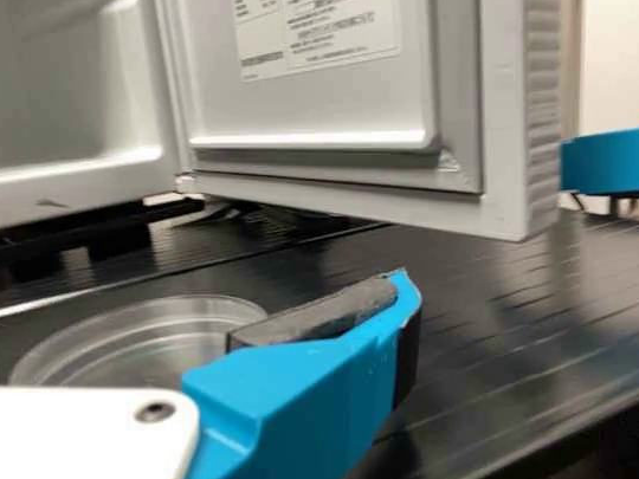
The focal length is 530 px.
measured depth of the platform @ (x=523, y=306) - 0.25 meters
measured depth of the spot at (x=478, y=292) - 0.27 meters
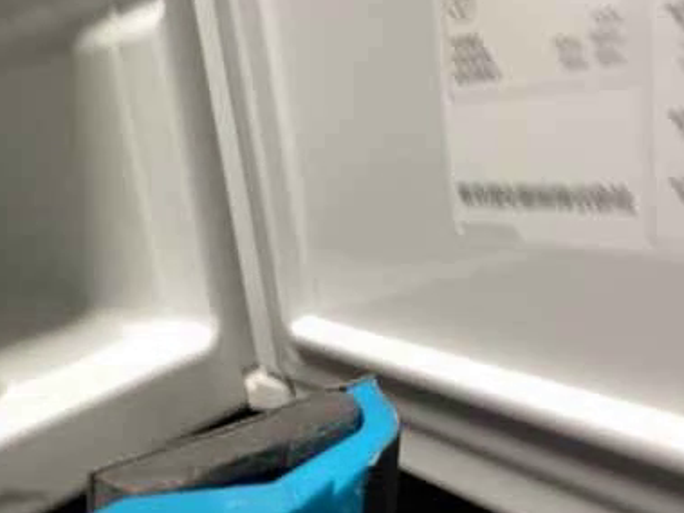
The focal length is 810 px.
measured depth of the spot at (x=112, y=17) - 0.32 meters
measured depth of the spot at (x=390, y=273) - 0.26 meters
